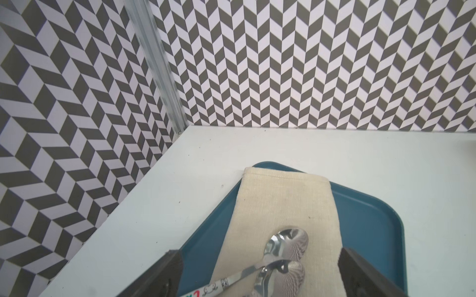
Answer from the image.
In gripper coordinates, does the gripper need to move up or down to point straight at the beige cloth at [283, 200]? down
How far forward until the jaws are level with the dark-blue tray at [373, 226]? 9.2 centimetres
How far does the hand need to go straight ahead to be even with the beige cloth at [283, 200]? 12.1 centimetres
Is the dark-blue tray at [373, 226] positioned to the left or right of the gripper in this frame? right
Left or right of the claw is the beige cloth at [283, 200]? right
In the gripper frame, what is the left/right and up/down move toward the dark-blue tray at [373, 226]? 16.5 centimetres right and 8.8 centimetres down
